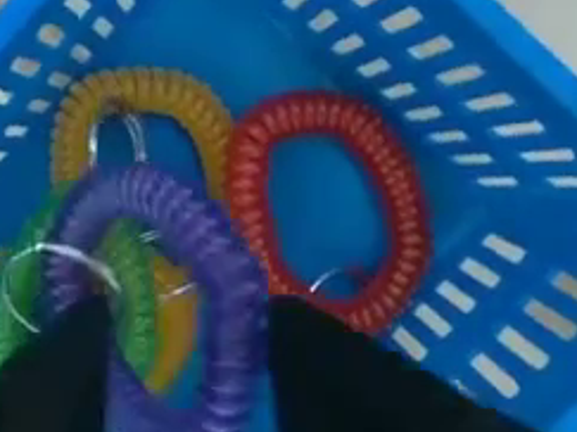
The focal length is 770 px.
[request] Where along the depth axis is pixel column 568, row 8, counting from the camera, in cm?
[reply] 18.4 cm from the camera.
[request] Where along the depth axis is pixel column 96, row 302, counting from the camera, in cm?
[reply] 10.0 cm from the camera.
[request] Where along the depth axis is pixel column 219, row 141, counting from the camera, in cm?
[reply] 16.7 cm from the camera.
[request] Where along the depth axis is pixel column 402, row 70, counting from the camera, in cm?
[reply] 15.3 cm from the camera.
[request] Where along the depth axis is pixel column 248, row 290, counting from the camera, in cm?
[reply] 11.3 cm from the camera.
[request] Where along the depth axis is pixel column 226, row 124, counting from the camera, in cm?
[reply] 16.8 cm from the camera.
